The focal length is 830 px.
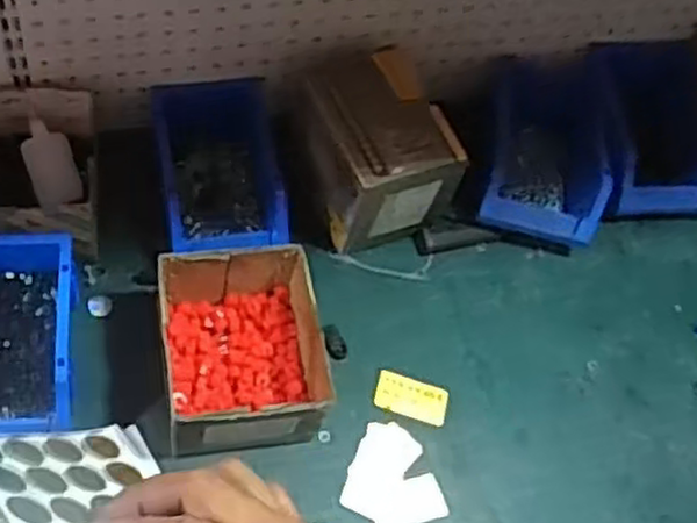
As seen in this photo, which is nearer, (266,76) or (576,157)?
(266,76)

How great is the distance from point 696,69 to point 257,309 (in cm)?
54.7

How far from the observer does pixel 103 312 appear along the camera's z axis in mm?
776

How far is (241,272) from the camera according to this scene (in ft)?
2.482

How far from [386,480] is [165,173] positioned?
0.342m

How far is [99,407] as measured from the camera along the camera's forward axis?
0.730 metres

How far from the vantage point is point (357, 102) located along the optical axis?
79.1cm

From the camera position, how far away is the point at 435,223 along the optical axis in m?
0.892

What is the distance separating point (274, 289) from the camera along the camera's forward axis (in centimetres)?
79.5

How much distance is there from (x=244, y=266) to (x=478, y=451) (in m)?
0.272

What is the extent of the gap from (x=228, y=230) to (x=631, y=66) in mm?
475

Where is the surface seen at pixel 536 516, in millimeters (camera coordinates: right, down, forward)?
(160, 223, 779)

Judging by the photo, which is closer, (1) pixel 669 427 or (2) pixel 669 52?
(1) pixel 669 427

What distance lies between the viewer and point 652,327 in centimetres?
89.2

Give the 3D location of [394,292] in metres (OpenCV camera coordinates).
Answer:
(0.042, 0.030, 0.852)

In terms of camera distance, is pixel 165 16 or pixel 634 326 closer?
pixel 165 16

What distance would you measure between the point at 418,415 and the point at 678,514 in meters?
0.238

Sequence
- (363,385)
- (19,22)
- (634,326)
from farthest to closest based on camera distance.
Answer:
(634,326) → (363,385) → (19,22)

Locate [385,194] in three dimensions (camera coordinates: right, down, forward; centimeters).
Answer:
(3.1, -6.1, 77.8)

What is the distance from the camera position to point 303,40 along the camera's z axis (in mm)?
814

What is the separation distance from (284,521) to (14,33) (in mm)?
550

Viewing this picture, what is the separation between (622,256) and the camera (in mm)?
933

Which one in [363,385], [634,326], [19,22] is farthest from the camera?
[634,326]
